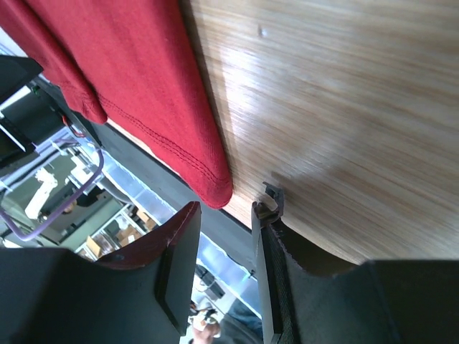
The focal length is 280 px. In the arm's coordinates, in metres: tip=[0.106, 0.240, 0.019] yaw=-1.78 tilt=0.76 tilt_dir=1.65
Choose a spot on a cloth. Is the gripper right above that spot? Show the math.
Cloth: pixel (118, 56)
Going straight down, the gripper lands at: (234, 196)
Error right in the image ~ -0.068 m
Error up in the image ~ 0.055 m
Image right, in the arm's axes = (cos(yaw), sin(yaw)) = (cos(-1.78), sin(-1.78)) = (-0.208, -0.978)
Image up, in the arm's axes = (-sin(yaw), cos(yaw)) = (0.978, -0.208)
Move = error right * image right + error up * image up = -0.068 * (-0.208, -0.978) + 0.055 * (0.978, -0.208) = (0.068, 0.055) m
New position = tip + move = (0.106, 0.240) + (0.068, 0.055) = (0.174, 0.295) m
Distance to move = sqrt(0.068**2 + 0.055**2) = 0.087 m
Lined up (within 0.02 m)? 0.087 >= 0.02, so no
